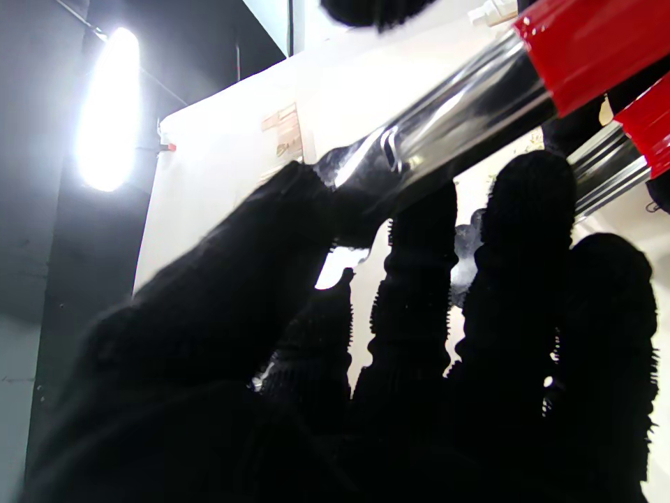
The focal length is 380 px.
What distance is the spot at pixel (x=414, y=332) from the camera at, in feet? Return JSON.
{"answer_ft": 0.4}
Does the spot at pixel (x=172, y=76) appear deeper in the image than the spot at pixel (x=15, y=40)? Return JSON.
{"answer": true}
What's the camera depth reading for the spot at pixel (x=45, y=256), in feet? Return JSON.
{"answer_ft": 6.8}
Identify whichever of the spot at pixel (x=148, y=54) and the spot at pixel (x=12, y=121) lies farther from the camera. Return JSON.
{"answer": "spot at pixel (x=148, y=54)"}
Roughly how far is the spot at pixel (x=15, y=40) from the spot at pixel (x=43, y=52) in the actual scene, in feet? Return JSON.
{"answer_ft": 0.4}
